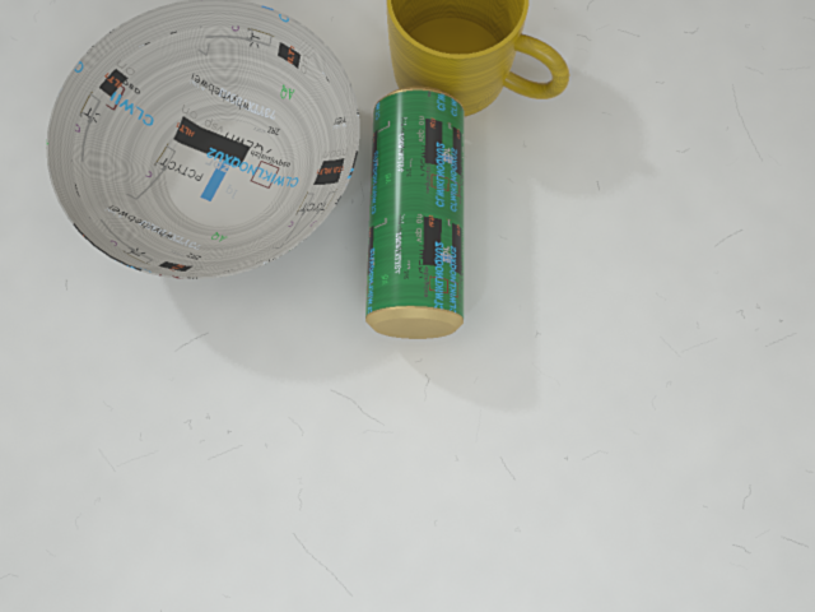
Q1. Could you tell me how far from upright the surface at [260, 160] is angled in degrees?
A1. approximately 90 degrees

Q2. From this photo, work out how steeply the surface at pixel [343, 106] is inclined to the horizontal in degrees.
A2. approximately 56 degrees

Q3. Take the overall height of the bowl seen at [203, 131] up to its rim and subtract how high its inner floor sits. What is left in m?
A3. approximately 0.051m

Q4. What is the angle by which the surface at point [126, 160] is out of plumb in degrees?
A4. approximately 51 degrees

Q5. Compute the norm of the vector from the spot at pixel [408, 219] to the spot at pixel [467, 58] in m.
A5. approximately 0.094m

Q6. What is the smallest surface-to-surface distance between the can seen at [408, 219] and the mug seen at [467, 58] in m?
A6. approximately 0.006m

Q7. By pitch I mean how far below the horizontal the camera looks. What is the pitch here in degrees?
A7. approximately 74 degrees

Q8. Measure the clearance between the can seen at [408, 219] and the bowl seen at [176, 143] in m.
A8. approximately 0.013m

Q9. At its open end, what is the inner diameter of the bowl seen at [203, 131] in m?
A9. approximately 0.167m

